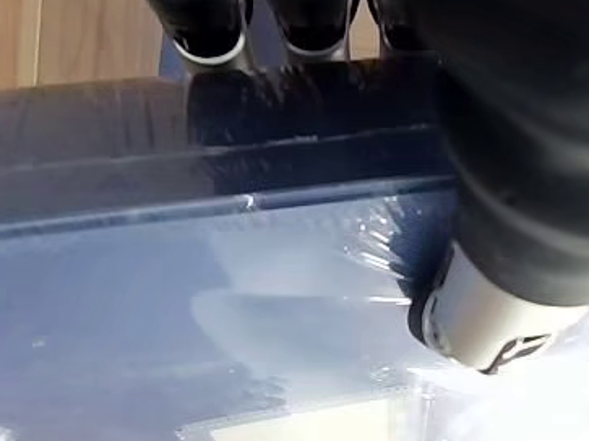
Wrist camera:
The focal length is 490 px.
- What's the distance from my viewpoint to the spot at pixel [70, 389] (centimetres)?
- ~12.4 cm
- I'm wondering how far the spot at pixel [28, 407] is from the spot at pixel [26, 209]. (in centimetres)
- ~6.3 cm
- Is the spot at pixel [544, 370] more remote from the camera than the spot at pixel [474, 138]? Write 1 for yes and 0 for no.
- 1
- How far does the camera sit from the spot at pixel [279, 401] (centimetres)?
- ~13.5 cm
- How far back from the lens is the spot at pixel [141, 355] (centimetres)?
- ~11.4 cm
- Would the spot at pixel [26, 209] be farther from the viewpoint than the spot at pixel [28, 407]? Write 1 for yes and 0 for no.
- 0
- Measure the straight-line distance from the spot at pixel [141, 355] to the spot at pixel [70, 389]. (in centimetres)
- ~2.3 cm
